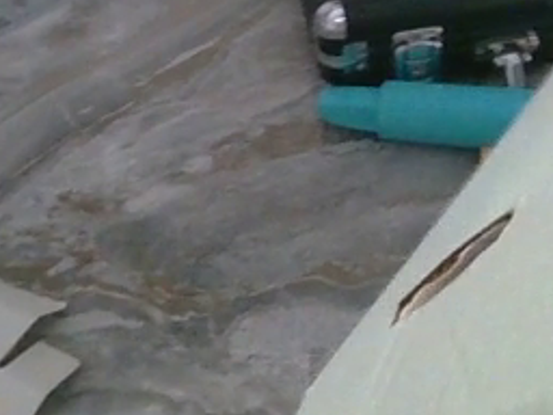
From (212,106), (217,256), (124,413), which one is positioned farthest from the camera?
(212,106)

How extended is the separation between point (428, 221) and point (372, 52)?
0.10 m

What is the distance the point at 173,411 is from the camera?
388mm

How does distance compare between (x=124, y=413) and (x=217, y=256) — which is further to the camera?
(x=217, y=256)

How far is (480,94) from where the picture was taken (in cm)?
44.4

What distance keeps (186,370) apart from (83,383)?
0.05 meters

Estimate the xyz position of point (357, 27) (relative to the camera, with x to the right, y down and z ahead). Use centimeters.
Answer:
(4.3, -9.6, 45.1)

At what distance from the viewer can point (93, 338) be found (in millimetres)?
415

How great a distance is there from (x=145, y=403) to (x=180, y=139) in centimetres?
16.0

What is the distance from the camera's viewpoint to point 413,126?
454 mm

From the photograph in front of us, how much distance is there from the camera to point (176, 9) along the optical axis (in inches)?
22.34

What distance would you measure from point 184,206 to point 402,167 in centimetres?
11.9

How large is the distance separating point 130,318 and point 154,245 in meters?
0.04

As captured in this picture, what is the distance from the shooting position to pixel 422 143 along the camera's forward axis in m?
0.47

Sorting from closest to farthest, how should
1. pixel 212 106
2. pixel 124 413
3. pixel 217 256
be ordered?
1. pixel 124 413
2. pixel 217 256
3. pixel 212 106

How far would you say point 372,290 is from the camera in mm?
417

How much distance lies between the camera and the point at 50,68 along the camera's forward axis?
54.2 cm

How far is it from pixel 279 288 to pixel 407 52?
145 millimetres

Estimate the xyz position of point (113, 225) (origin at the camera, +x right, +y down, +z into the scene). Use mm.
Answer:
(-88, 10, 456)

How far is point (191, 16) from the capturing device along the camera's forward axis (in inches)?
22.14

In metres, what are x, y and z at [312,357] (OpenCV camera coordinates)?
(0.015, 0.067, 0.400)
